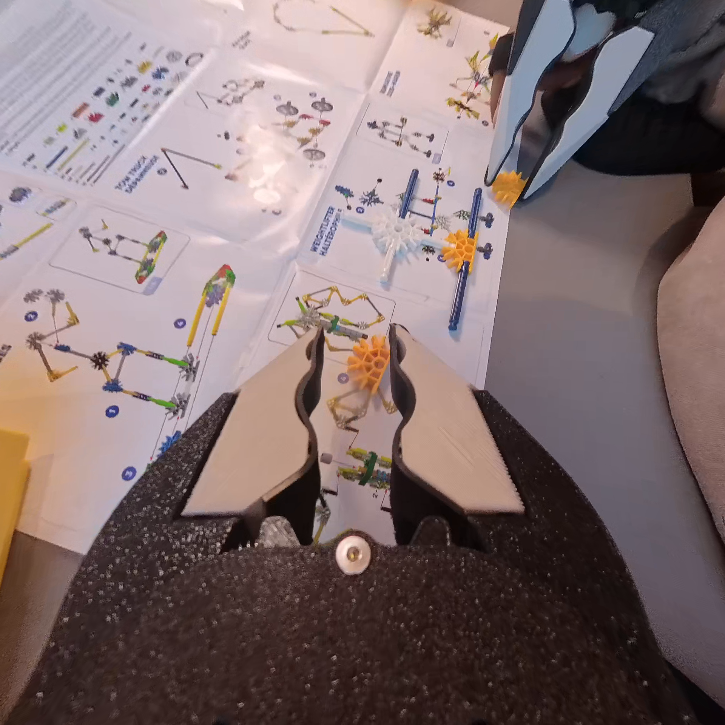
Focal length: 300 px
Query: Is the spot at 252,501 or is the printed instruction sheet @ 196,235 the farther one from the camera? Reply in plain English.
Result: Farther: the printed instruction sheet @ 196,235
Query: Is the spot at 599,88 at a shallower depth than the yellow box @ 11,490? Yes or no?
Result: no
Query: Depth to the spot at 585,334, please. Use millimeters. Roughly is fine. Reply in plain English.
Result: I'd say 213 mm.
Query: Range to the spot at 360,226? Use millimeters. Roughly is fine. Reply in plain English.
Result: The spot at 360,226 sits about 225 mm away.
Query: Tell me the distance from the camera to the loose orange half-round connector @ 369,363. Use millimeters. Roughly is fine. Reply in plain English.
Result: Maybe 184 mm.
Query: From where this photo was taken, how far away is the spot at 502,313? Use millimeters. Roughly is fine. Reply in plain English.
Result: 212 mm.
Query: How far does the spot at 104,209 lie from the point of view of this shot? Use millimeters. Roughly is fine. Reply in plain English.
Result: I'd say 206 mm.
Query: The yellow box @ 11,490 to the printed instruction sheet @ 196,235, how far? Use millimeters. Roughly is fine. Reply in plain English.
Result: Estimated: 165 mm.
